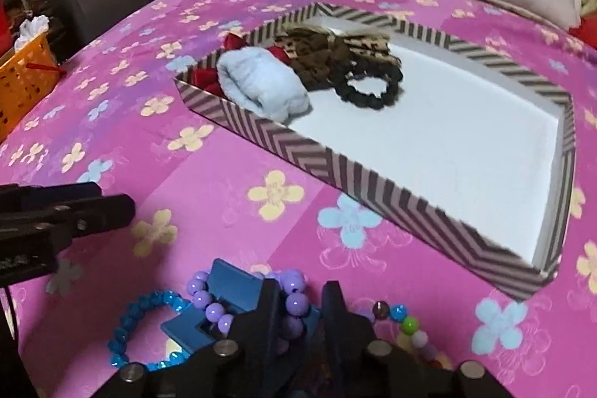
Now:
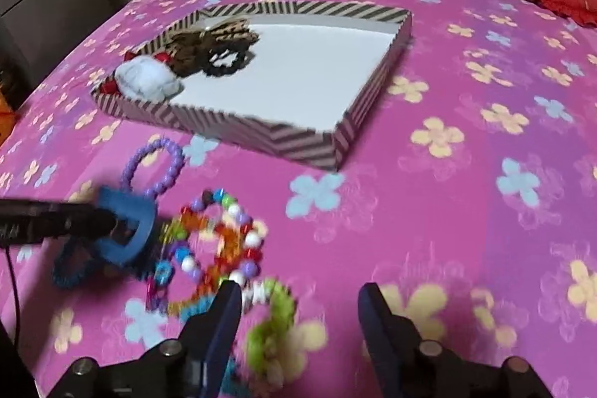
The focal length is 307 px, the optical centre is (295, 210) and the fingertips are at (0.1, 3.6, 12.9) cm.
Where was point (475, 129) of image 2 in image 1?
out of view
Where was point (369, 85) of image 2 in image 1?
[561, 202]
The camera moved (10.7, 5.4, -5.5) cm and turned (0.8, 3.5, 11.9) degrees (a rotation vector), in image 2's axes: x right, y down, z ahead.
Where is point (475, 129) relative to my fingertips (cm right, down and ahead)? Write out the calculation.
Same point in image 1: out of view, so can't triangulate
Depth by eye ~ 20.4 cm
Right of the camera ~ 14.1 cm
Down from the camera ~ -6.3 cm
From the fingertips = (right, down, depth) - fingertips = (14.1, -6.3, 20.4) - (0.1, 3.6, 12.9) = (14.0, -9.9, 7.5) cm
Between the fingers? no
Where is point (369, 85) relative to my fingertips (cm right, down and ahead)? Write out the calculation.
Same point in image 1: (561, 202)
Lens distortion: too large to triangulate
Depth by eye ~ 20.8 cm
Right of the camera ~ 5.4 cm
Down from the camera ~ -9.2 cm
From the fingertips = (right, down, depth) - fingertips = (5.4, -9.2, 20.8) - (0.1, 3.6, 12.9) = (5.3, -12.8, 7.9) cm
Between the fingers? no
